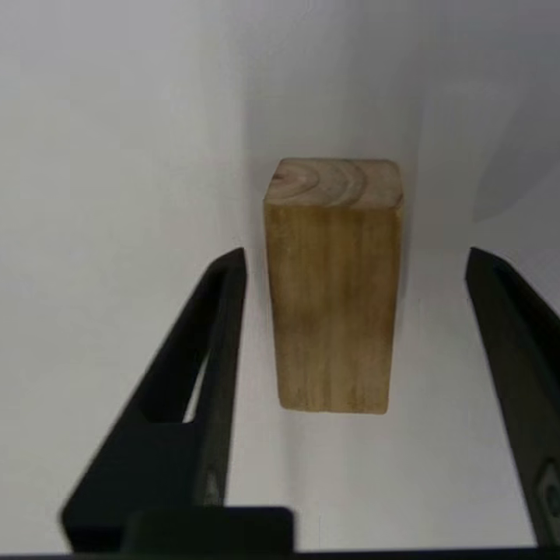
need width of the chunky light-wood block
Measure in millimeters. No need to be exact.

~28 millimetres

How far from the camera would you say the chunky light-wood block is in millimeters? No need to be exact.

~105 millimetres

What's the span of the chunky light-wood block along its longest direction in millimeters? No need to be exact.

~63 millimetres

